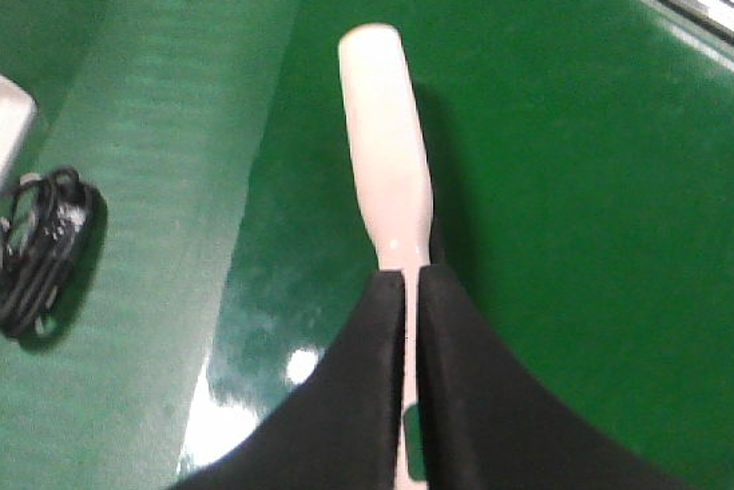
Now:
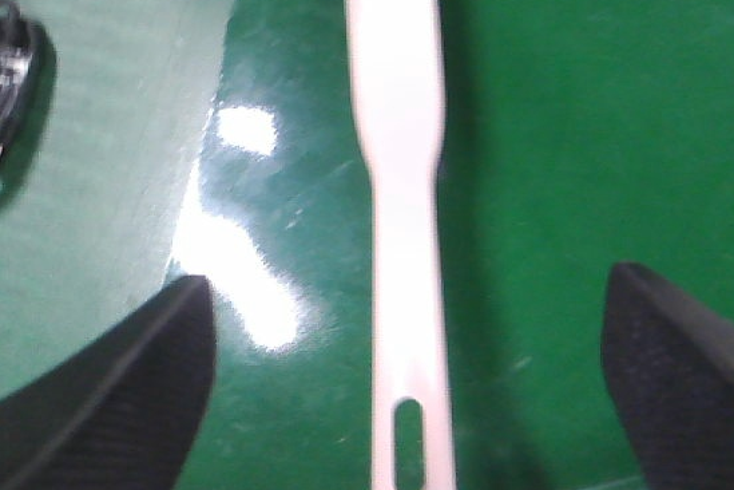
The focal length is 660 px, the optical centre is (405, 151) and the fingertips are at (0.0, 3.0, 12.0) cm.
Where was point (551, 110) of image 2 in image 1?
[532, 198]
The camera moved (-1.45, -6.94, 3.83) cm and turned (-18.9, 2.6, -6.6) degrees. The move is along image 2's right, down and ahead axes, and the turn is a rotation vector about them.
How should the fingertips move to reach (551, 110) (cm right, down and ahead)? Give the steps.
Same point in image 1: (532, 198)
Lens distortion: small
Corrected for the turn = (532, 198) rotated by (18.9, -2.6, 6.6) degrees = (511, -10)
Disparity in y = -10 − 110 = -120 px
Pixels from centre = -10 − 151 = -161 px
Depth = (focal length × move down − pixels from centre × move ahead) ÷ disparity = (660 × (-6.94) − (-161) × 3.83) ÷ (-120) = (-4580.4 − (-616.63)) ÷ (-120) = -3963.77 ÷ (-120) = 33.0 cm
Right of the camera = (x − centre x) × depth ÷ focal length = (551 − 405) × 33.0 ÷ 660 = 7.3 cm
Down from the camera = (y − centre y) × depth ÷ focal length = (110 − 151) × 33.0 ÷ 660 = -2.0 cm
Offset = (right, down, depth) − fingertips = (7.3, -2.0, 33.0) − (0.0, 3.0, 12.0) = (7.3, -5.0, 21.0) cm
Between the fingers? no
